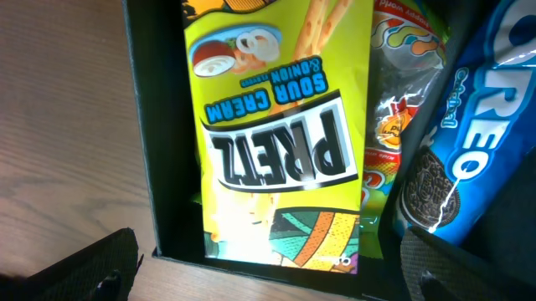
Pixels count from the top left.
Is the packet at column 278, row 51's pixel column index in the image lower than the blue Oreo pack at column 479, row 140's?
yes

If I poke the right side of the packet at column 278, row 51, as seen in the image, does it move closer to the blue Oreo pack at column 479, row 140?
no

